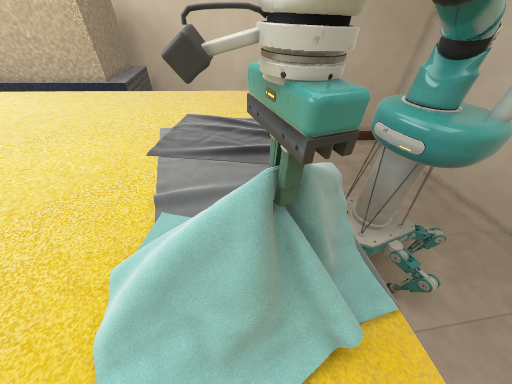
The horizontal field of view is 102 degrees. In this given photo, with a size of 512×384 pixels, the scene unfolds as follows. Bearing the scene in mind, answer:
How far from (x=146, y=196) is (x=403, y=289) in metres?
1.142

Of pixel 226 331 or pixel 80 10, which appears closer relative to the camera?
pixel 226 331

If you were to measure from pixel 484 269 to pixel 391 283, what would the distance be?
0.616m

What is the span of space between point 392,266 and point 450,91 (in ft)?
3.029

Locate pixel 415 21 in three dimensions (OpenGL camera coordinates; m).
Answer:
(1.345, 1.438, -1.756)

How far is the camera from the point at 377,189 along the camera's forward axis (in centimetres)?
88.7

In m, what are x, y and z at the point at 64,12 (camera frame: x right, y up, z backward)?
(-0.907, 0.850, -0.985)

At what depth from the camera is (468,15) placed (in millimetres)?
392

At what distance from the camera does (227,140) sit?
644 millimetres

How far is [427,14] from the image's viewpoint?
1.736 meters

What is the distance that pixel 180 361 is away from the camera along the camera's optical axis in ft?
0.725

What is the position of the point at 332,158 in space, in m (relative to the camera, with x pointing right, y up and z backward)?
(0.748, 0.328, -2.036)

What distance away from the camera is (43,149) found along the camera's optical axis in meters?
0.572

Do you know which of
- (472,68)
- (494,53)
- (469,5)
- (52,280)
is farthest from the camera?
(494,53)

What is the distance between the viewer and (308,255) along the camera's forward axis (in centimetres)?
23.6

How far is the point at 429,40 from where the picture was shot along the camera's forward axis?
1.795m

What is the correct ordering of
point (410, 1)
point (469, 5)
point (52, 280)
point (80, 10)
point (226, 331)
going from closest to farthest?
point (226, 331)
point (52, 280)
point (469, 5)
point (80, 10)
point (410, 1)

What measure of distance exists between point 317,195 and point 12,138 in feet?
2.897

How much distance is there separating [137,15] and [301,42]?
1977 mm

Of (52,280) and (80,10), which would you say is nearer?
(52,280)

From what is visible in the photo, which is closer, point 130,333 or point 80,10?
point 130,333

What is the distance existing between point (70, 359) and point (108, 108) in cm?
86.8

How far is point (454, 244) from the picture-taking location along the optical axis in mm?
1295
